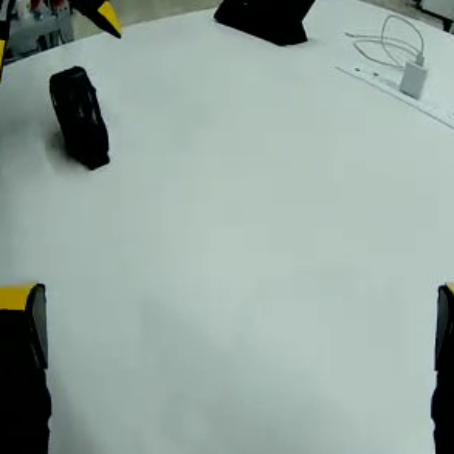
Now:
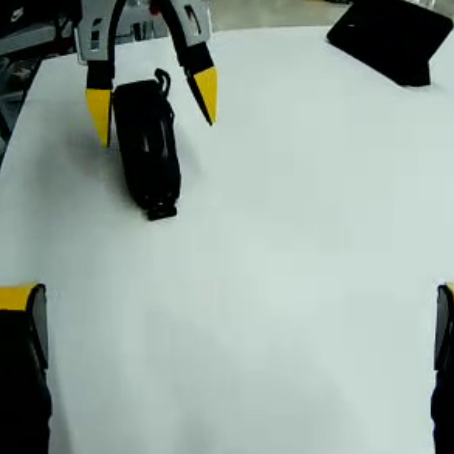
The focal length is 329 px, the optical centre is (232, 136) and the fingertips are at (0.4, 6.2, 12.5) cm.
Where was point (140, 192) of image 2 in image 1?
[80, 153]
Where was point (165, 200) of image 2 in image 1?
[99, 155]
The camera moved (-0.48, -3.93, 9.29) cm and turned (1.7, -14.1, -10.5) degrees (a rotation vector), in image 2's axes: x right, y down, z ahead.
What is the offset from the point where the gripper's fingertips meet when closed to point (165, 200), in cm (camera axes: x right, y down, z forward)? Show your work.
In image 1: (99, 155)
Lens distortion: small
Without the rotation = (99, 155) rotated by (-1.7, 14.1, 10.5) degrees = (184, 147)
Parallax in y = 147 - 200 = -53 px
Pixels from centre = 147 - 136 = 11 px
Depth = (focal length × move down - pixels from centre × move ahead) / parallax = (329 × (-3.93) - 11 × 9.29) / (-53) = (-1292.97 - 102.19) / (-53) = -1395.16 / (-53) = 26.3 cm
Right of the camera ≈ -5.5 cm
Down from the camera ≈ 5.3 cm
From the fingertips = (right, down, depth) - fingertips = (-5.5, 5.3, 26.3) - (0.4, 6.2, 12.5) = (-5.9, -0.9, 13.8) cm
Would the fingertips close on that exact spot? no
